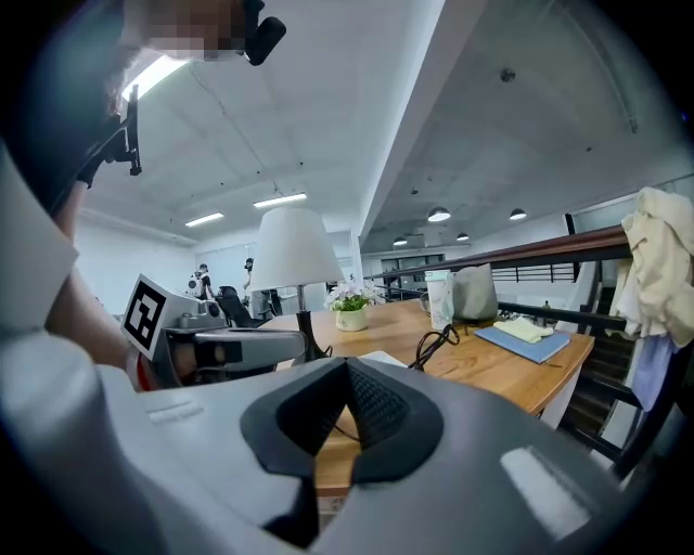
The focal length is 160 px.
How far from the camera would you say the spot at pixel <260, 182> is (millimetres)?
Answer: 3422 millimetres
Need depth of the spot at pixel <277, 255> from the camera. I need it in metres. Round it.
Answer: 0.28 metres
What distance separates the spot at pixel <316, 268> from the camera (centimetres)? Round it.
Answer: 29 centimetres
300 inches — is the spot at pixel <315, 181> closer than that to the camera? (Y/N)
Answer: Y
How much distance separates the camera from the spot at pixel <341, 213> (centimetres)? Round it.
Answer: 424 centimetres
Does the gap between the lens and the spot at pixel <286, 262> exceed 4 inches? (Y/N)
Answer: Y
